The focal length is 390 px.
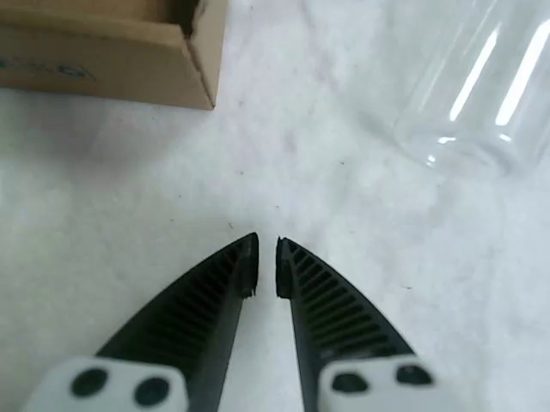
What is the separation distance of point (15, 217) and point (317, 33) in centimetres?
13.5

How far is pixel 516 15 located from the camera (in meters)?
0.155

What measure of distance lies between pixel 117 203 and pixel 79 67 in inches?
1.98

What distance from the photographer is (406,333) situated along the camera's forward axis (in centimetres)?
14.3

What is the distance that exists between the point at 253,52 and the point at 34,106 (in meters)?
0.087

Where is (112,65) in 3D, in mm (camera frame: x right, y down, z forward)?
(-46, -40, 114)

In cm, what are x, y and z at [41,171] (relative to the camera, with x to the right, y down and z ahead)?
(-8.6, -1.1, 14.8)

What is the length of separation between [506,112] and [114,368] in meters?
0.157

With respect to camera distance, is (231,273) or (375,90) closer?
(231,273)

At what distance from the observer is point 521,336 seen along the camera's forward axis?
14.3 centimetres

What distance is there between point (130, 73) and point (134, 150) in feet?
0.121

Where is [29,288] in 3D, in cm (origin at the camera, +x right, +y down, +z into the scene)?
(-8.8, 3.2, 14.3)

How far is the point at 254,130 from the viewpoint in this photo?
0.151 meters

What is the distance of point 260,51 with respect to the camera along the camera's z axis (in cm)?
15.4

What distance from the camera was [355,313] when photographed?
0.097 m

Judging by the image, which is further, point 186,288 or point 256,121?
point 256,121

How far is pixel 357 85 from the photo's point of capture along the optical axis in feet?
0.502

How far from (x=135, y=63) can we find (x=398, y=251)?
11.0 centimetres

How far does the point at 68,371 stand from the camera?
0.244ft

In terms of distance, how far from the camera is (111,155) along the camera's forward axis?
5.88 inches

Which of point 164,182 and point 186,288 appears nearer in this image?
point 186,288
